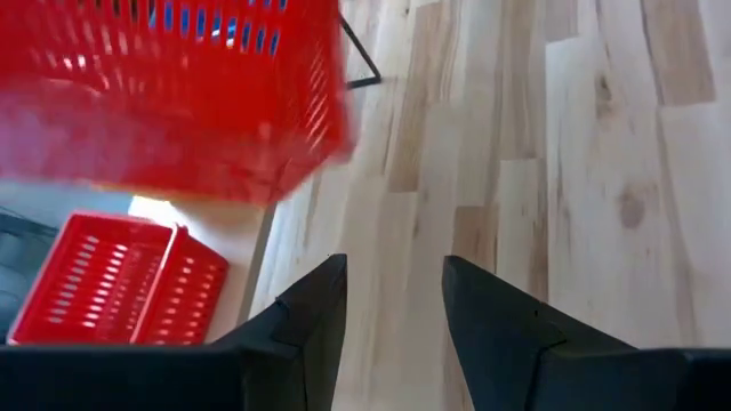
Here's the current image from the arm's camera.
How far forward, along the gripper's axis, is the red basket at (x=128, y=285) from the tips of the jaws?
19.8 cm ahead.
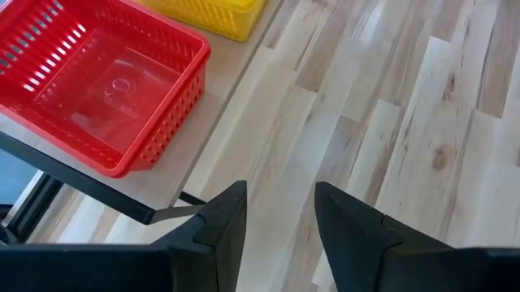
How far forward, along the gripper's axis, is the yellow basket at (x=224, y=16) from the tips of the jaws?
15.9 cm ahead.
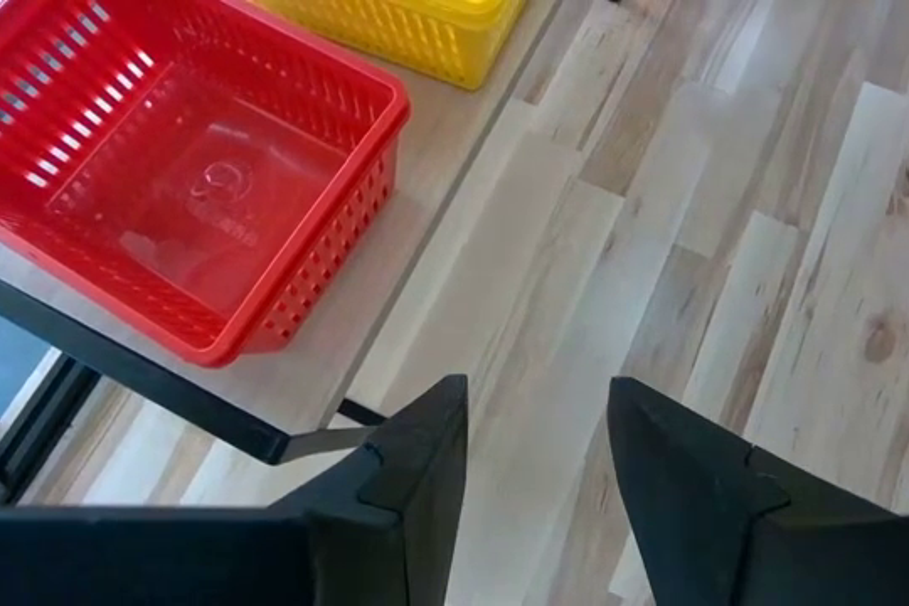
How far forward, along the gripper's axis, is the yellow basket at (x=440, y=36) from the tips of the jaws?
15.8 cm ahead.
